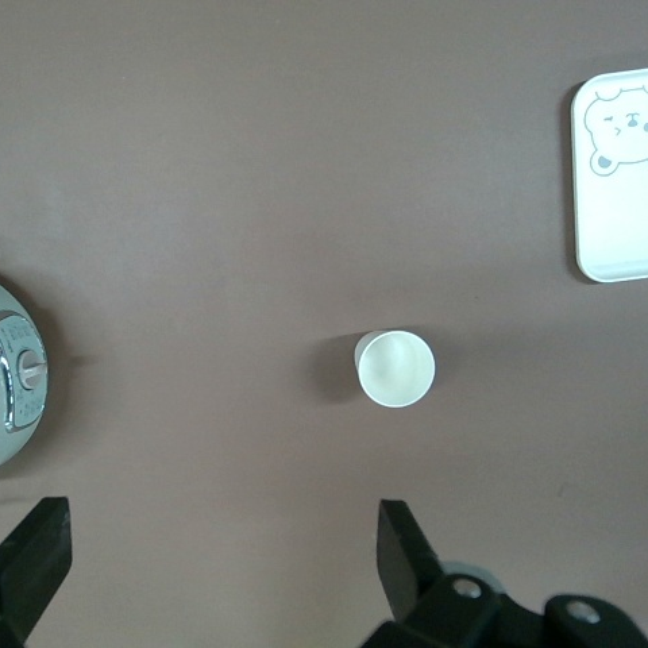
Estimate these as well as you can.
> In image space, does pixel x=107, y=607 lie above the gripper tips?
No.
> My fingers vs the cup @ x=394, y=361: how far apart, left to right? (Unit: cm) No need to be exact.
My estimate is 16 cm right.
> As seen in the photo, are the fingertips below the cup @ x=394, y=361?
Yes.
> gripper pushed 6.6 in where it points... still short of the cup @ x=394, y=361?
yes
